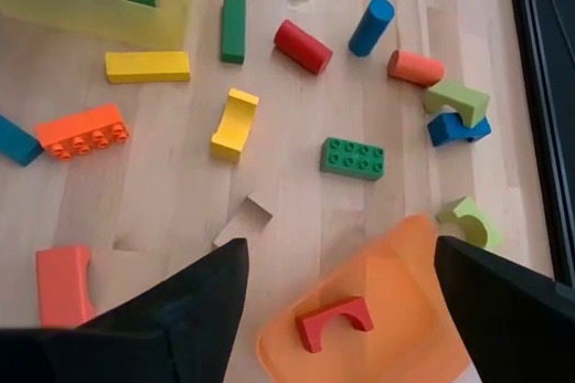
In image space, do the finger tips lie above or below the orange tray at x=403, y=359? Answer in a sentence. The finger tips appear above the orange tray at x=403, y=359 in the image.
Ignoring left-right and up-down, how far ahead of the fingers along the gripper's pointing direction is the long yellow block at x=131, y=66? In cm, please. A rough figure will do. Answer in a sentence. Measured along the approach axis, the fingertips are short of the long yellow block at x=131, y=66 by 27 cm.
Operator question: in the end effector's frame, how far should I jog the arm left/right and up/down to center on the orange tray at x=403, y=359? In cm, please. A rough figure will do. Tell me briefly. It's 8 cm right and 22 cm down.
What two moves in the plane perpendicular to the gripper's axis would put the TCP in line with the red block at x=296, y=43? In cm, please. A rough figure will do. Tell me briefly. Shift 2 cm left and 8 cm up.
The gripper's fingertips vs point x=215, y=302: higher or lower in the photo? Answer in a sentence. The gripper's fingertips are higher in the photo.
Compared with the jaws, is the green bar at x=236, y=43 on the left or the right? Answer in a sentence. Compared with the jaws, the green bar at x=236, y=43 is off to the left.
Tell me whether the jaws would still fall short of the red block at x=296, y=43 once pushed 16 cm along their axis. yes
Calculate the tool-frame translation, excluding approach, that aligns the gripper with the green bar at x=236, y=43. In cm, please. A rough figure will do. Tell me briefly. Move the gripper 9 cm left and 8 cm up.
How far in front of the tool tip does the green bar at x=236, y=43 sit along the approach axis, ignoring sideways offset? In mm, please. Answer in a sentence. Along the tool axis, the green bar at x=236, y=43 sits beyond the tool tip by 314 mm.
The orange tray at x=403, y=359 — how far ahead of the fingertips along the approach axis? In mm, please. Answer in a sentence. The remaining forward travel before the fingers are even with the orange tray at x=403, y=359 is 176 mm.
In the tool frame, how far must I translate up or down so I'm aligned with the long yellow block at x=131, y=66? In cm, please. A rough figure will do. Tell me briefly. Move 5 cm up.
